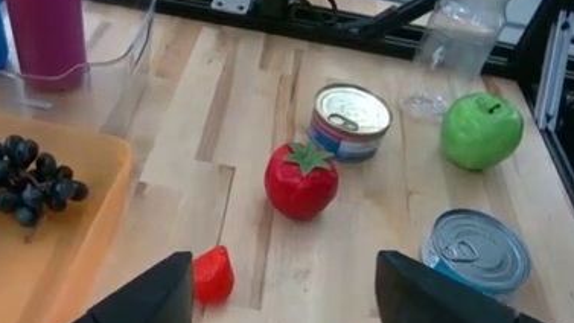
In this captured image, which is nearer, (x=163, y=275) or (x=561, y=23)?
(x=163, y=275)

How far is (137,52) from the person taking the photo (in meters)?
0.59

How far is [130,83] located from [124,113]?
0.179ft

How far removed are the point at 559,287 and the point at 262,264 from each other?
10.73 inches

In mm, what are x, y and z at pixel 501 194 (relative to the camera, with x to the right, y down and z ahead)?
(227, 36, 545)

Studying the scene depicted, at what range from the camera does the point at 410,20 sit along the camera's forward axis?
2.267 ft

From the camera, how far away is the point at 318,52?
2.271 feet

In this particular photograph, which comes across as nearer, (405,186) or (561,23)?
(405,186)

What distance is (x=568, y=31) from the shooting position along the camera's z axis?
26.20 inches

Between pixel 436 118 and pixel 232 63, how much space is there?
26.3cm

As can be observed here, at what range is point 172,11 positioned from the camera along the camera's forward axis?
696 millimetres

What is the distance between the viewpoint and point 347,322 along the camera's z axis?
39.4 cm

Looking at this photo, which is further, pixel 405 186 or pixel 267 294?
pixel 405 186

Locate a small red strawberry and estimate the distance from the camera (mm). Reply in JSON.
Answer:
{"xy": [212, 275], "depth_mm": 362}

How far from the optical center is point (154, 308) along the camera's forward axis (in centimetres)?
7.3

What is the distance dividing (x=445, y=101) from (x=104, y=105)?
396mm

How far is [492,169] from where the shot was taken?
573 mm

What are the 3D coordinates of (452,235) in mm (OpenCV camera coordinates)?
(144, 65, 444)
